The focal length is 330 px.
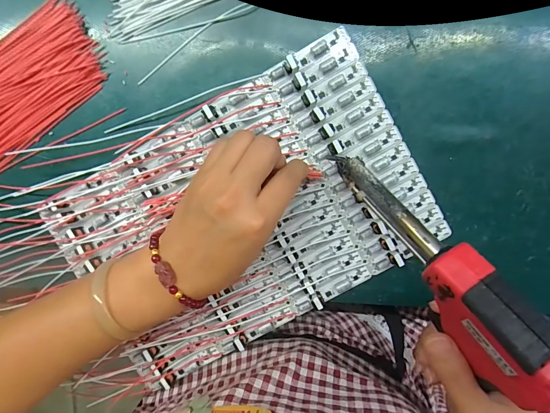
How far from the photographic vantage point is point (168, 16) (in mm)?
267

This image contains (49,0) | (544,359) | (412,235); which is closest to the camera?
(544,359)

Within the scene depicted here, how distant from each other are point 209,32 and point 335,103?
119 mm

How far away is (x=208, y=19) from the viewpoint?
0.268 metres

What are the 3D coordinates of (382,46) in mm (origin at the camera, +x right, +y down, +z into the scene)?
(86, -129, 268)

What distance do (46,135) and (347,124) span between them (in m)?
0.255

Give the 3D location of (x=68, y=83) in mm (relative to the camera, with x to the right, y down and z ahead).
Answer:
(-172, -102, 272)

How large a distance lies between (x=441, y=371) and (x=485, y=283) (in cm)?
7.2

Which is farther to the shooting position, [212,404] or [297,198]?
[297,198]

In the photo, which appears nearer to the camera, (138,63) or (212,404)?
(212,404)

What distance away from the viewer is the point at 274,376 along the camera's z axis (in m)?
0.247

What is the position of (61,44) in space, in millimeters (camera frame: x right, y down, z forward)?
(-175, -133, 267)

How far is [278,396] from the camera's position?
229 millimetres

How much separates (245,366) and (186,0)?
0.310m

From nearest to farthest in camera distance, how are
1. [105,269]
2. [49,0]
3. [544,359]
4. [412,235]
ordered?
[544,359]
[412,235]
[105,269]
[49,0]

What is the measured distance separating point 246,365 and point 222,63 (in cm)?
25.9

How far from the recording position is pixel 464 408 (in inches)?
8.16

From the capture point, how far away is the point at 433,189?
0.918 ft

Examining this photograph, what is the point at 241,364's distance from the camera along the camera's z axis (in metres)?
0.293

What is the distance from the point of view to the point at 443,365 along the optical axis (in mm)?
212

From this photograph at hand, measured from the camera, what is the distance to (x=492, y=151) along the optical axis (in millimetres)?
275

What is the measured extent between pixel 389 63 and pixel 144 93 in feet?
0.667
